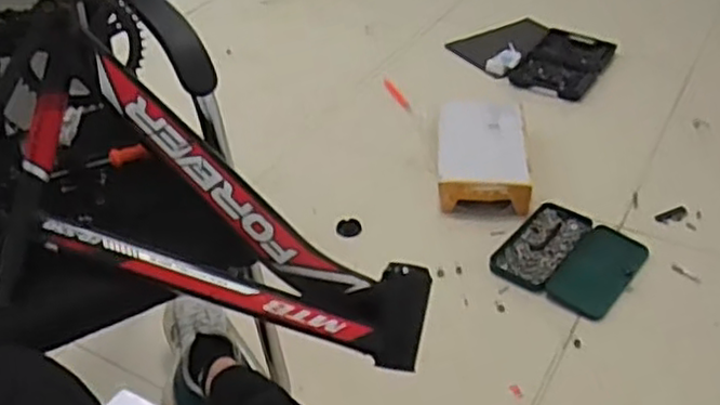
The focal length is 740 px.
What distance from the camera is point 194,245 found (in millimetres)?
898

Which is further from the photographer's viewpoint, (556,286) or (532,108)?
(532,108)

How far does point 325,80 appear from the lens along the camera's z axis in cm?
203.4

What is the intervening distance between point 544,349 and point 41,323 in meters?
0.83

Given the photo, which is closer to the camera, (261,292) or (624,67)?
(261,292)

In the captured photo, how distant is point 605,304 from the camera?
53.69 inches

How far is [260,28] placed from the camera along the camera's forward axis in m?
2.37

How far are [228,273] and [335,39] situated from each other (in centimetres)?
151.8

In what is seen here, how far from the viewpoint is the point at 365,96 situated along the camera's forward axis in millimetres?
1958

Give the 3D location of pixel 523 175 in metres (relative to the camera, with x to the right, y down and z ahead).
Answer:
(0.350, -0.057, 1.581)

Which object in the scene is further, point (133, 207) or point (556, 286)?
point (556, 286)

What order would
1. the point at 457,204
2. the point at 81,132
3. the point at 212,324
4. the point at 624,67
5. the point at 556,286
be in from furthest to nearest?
the point at 624,67, the point at 457,204, the point at 556,286, the point at 212,324, the point at 81,132

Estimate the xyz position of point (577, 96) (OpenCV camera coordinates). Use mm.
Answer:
(567, -275, 1928)

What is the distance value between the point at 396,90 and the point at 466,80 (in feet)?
0.62

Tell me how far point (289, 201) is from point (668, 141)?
0.92 m

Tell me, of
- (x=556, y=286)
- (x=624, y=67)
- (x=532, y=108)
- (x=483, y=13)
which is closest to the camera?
(x=556, y=286)

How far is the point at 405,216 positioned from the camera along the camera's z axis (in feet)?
5.24

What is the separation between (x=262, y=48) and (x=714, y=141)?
125.9 cm

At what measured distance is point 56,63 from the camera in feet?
2.84

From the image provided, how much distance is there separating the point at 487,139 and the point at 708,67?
0.78 m

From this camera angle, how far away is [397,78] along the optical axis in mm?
2014

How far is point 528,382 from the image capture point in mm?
1245

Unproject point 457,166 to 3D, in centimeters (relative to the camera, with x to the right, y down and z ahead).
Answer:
(21.9, -8.1, 165.7)
